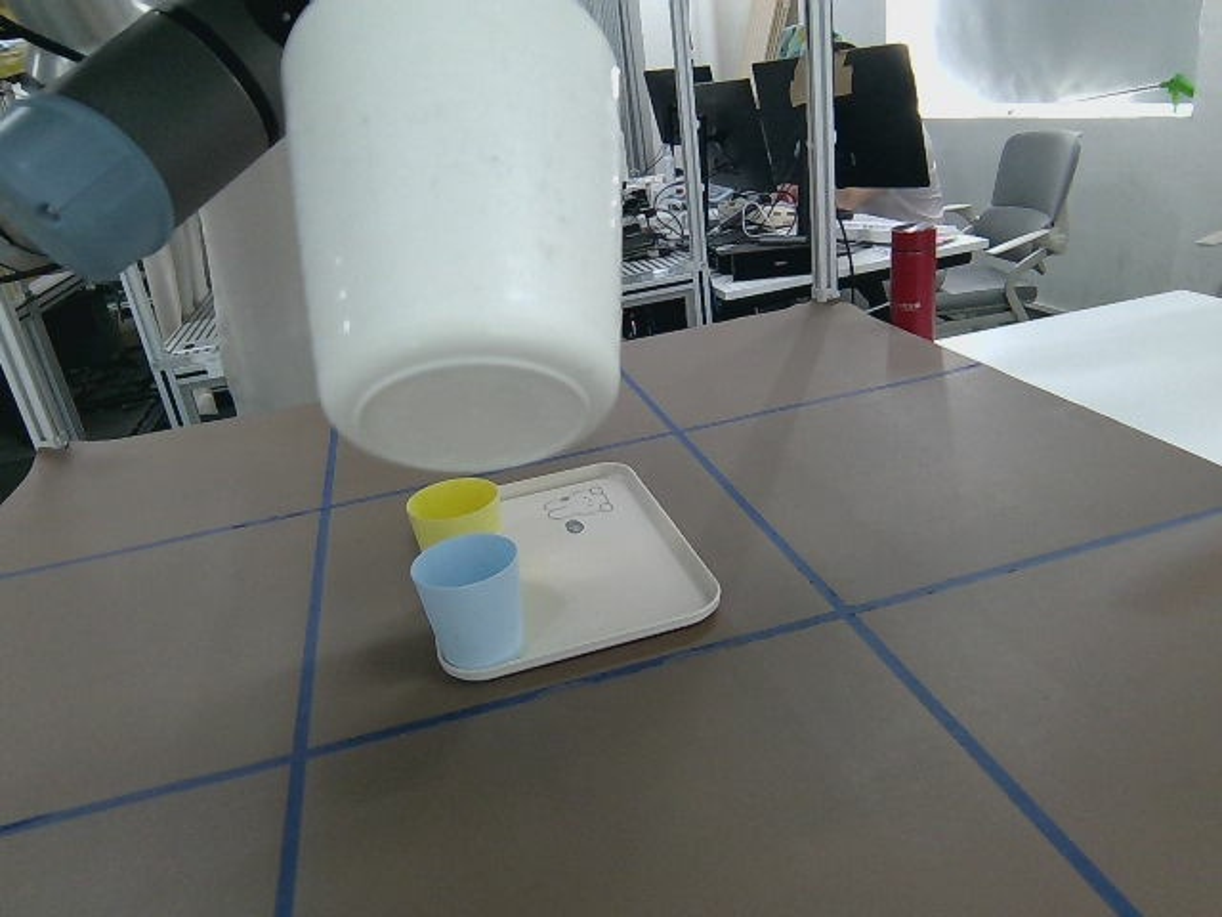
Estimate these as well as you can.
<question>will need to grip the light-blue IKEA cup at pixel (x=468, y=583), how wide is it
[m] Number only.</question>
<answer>0.066</answer>
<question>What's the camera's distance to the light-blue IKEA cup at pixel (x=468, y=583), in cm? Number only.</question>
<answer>66.4</answer>
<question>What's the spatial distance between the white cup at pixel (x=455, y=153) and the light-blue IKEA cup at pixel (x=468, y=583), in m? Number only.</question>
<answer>0.473</answer>
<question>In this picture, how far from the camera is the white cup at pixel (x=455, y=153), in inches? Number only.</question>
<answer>9.0</answer>
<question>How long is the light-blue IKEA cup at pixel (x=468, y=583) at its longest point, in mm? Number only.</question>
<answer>99</answer>
